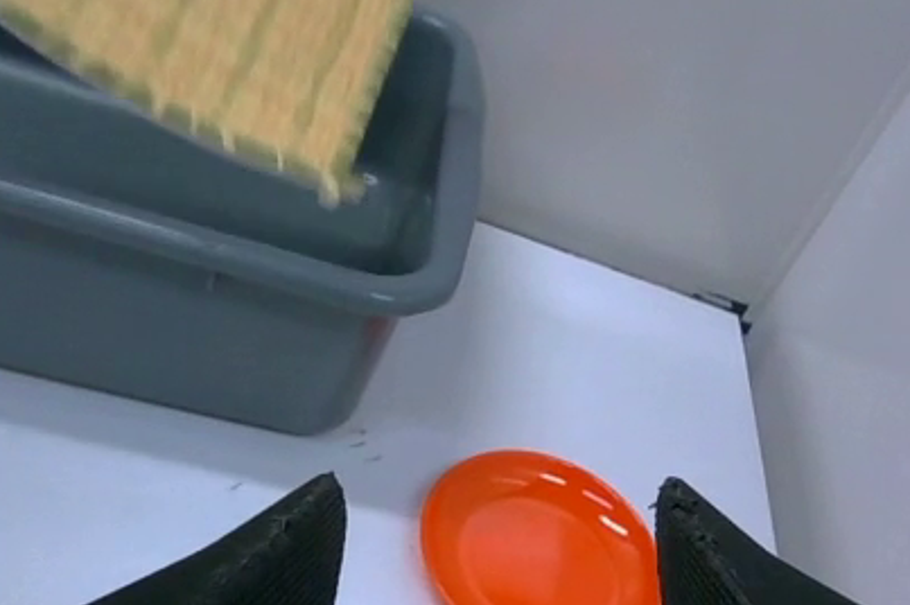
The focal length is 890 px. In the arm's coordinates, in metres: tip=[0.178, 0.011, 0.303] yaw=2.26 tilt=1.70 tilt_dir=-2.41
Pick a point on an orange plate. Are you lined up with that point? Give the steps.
Orange plate: at (540, 558)
Where the gripper would land if lowered straight down: below the picture
Gap right in the picture ~ 0.111 m
Gap up in the picture ~ 0.220 m
Picture right, in the arm's axes = (cos(yaw), sin(yaw)) = (cos(2.26), sin(2.26)) = (-0.636, 0.772)
Picture up, in the arm's axes = (-sin(yaw), cos(yaw)) = (-0.772, -0.636)
Move = gap right * picture right + gap up * picture up = 0.111 * (-0.636, 0.772) + 0.220 * (-0.772, -0.636) = (-0.240, -0.054) m
New position = tip + move = (0.178, 0.011) + (-0.240, -0.054) = (-0.062, -0.043) m
Length of the move = sqrt((-0.240)**2 + (-0.054)**2) = 0.246 m
Lined up (within 0.02 m)? 0.246 >= 0.02, so no
